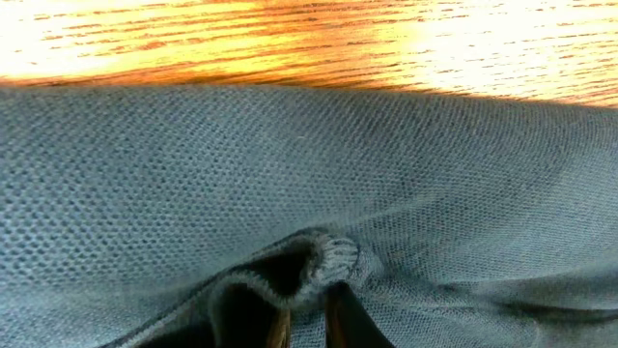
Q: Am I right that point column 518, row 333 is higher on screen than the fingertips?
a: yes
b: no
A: b
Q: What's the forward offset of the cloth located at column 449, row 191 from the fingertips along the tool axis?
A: 6 mm
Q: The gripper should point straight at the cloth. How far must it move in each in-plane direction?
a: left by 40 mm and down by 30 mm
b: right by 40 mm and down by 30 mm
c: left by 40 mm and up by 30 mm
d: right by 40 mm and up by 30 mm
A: d
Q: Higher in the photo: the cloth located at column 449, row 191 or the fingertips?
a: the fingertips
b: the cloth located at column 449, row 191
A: b
